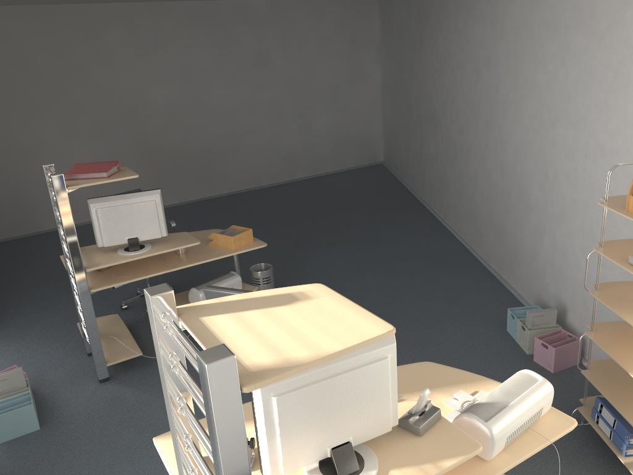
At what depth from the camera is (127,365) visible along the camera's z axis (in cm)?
426

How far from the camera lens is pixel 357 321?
1573mm

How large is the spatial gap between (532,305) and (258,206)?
15.4 feet

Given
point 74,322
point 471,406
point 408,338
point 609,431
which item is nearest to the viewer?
point 471,406

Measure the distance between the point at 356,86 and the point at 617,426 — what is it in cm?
806

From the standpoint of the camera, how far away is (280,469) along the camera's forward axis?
5.73ft

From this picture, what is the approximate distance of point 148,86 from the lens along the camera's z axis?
808 cm

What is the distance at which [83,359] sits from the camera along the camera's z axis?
439 cm

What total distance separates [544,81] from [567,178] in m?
0.77

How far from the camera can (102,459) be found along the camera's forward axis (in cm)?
326

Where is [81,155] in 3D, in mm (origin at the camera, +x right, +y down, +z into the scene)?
(-3353, -1171, 7835)

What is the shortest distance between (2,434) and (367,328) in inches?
120

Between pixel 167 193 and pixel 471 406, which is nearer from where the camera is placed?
pixel 471 406

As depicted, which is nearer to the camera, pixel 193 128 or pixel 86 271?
pixel 86 271

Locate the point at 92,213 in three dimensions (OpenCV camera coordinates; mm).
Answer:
(-1614, -176, 3949)

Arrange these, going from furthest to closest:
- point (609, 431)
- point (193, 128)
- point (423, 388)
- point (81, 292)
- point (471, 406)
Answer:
point (193, 128)
point (81, 292)
point (609, 431)
point (423, 388)
point (471, 406)

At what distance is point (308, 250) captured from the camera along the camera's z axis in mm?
6385

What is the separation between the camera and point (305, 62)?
9.31m

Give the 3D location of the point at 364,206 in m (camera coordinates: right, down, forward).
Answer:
(0.69, -0.45, 7.94)

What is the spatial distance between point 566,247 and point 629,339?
116 cm

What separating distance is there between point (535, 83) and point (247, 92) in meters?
5.59

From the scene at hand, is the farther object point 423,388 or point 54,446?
point 54,446

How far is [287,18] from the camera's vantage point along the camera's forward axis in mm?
8948
